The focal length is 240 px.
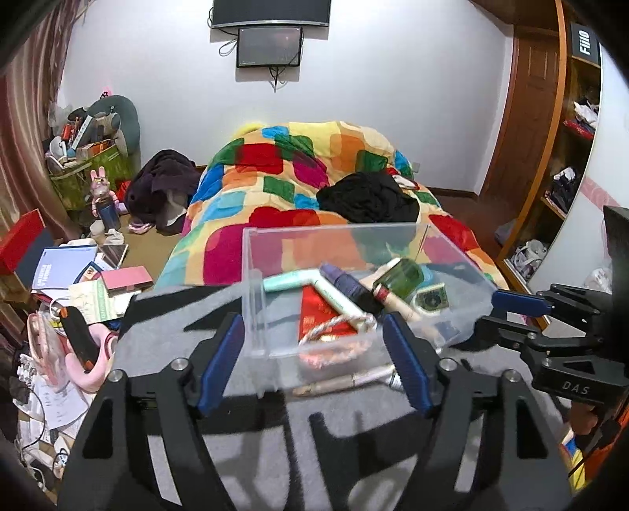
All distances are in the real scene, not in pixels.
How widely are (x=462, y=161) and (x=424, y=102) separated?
2.487 feet

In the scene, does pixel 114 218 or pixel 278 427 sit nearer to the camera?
pixel 278 427

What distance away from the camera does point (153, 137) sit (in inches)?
50.80

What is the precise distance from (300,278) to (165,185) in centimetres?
71.5

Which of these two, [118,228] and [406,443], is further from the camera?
[118,228]

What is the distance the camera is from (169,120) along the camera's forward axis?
1.255 metres

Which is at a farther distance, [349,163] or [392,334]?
[349,163]

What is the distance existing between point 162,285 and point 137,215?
0.555m

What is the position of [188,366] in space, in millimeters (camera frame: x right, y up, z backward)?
(-44, -39, -69)

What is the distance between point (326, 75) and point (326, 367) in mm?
1699

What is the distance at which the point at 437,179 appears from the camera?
2.003m

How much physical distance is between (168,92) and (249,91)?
58.0cm

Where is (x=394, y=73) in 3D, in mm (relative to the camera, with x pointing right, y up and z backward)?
(577, 1297, -1310)

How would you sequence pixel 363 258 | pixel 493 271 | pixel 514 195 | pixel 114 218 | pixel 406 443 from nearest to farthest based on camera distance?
pixel 406 443 → pixel 363 258 → pixel 493 271 → pixel 114 218 → pixel 514 195

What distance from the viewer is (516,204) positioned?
1.528 metres

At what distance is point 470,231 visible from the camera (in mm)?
663

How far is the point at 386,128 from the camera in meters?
1.621

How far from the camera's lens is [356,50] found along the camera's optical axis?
117.5cm

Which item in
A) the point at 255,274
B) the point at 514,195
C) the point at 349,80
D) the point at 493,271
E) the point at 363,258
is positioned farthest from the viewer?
the point at 514,195

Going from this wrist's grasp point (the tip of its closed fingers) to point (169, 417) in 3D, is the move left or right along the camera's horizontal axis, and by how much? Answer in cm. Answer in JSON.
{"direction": "left", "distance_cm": 4.1}

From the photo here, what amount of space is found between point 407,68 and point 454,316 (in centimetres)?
187.0

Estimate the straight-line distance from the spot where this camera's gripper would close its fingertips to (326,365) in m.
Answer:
0.067

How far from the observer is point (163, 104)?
116.7cm

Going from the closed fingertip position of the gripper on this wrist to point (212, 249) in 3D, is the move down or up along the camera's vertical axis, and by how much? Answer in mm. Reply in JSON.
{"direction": "up", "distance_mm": 43}

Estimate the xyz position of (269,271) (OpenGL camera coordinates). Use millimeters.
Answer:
(-58, -22, -301)

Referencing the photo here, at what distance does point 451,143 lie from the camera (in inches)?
68.86

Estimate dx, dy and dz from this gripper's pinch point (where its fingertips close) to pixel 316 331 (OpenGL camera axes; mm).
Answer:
(2, -32, -69)
